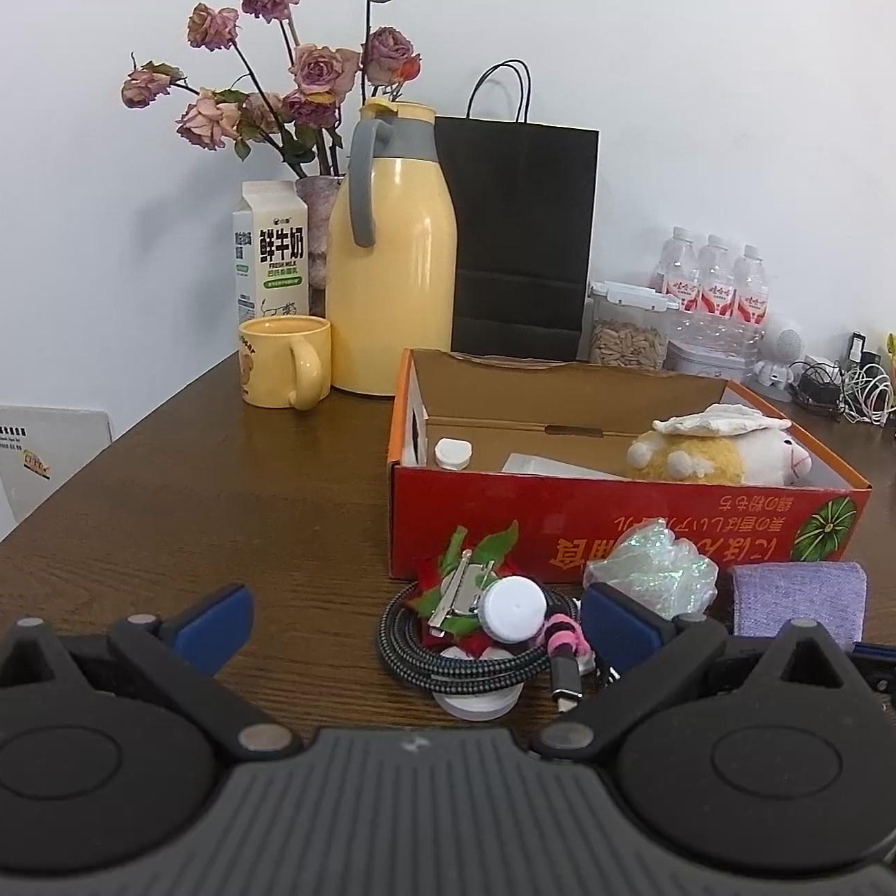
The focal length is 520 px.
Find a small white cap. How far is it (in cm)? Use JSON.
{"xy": [515, 604], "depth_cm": 21.3}
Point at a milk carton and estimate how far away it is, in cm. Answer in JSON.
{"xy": [269, 219], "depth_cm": 53.6}
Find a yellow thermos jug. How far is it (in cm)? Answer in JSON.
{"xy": [392, 222], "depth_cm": 45.9}
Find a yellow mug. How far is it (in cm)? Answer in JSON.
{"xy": [284, 349], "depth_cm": 46.8}
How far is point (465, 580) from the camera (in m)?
0.232
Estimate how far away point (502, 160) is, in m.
0.552
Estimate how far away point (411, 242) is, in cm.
47.3
